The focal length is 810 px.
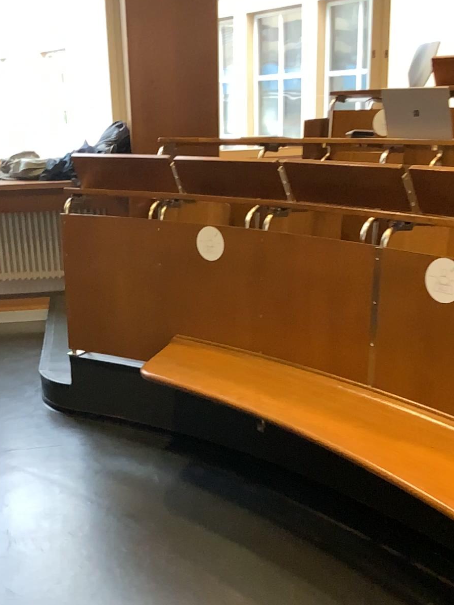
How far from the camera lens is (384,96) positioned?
12.0 feet

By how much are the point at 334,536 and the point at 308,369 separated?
24.7 inches

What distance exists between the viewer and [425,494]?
2.13m

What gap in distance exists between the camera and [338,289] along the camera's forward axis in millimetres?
2920

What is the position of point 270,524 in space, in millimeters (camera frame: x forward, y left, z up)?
(2890, -159, -805)

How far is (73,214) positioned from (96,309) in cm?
45

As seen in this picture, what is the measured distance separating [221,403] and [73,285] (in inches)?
42.4

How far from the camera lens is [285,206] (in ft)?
10.2

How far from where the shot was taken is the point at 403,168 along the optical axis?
285 cm

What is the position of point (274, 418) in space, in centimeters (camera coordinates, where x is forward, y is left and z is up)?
(271, -16, -39)

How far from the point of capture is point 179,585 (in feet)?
8.32

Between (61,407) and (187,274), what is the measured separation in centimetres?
104

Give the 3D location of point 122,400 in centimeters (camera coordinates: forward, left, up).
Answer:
(383, 50, -47)

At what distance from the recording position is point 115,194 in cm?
368

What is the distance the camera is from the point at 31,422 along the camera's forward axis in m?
3.86

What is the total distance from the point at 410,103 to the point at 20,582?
2.52m

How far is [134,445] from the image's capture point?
358 centimetres
